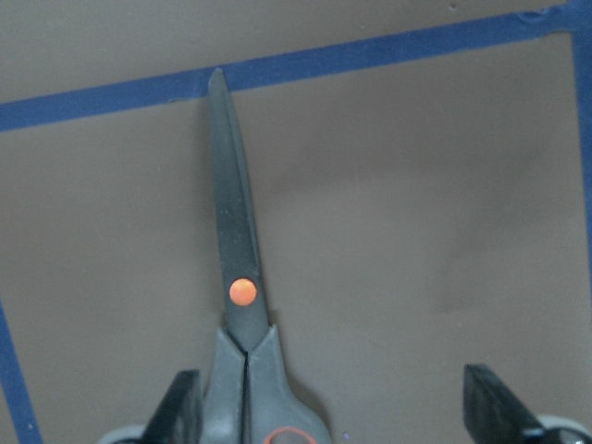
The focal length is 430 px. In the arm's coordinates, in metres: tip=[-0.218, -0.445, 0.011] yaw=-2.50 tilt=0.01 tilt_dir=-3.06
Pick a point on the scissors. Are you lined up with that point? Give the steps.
Scissors: pixel (252, 407)
Spot straight below the gripper: (327, 364)
Gap right in the picture ≈ -0.030 m
Gap up in the picture ≈ -0.013 m
Picture right, in the arm's axes = (cos(yaw), sin(yaw)) = (cos(-2.50), sin(-2.50)) = (-0.801, -0.598)
Picture up, in the arm's axes = (-sin(yaw), cos(yaw)) = (0.598, -0.801)
Move = gap right × picture right + gap up × picture up = -0.030 × (-0.801, -0.598) + (-0.013) × (0.598, -0.801) = (0.016, 0.028) m
Goal = tip + move = (-0.218, -0.445) + (0.016, 0.028) = (-0.202, -0.417) m
Distance to move = √(0.016² + 0.028²) = 0.032 m
Lined up (within 0.02 m)? 0.032 ≥ 0.02, so no
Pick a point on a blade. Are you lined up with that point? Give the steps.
Blade: pixel (247, 321)
Spot straight below the gripper: (327, 364)
Gap right in the picture ≈ -0.031 m
Gap up in the picture ≈ 0.021 m
Picture right, in the arm's axes = (cos(yaw), sin(yaw)) = (cos(-2.50), sin(-2.50)) = (-0.801, -0.598)
Picture up, in the arm's axes = (-sin(yaw), cos(yaw)) = (0.598, -0.801)
Move = gap right × picture right + gap up × picture up = -0.031 × (-0.801, -0.598) + 0.021 × (0.598, -0.801) = (0.037, 0.002) m
Goal = tip + move = (-0.218, -0.445) + (0.037, 0.002) = (-0.181, -0.443) m
Distance to move = √(0.037² + 0.002²) = 0.037 m
Lined up (within 0.02 m)? 0.037 ≥ 0.02, so no
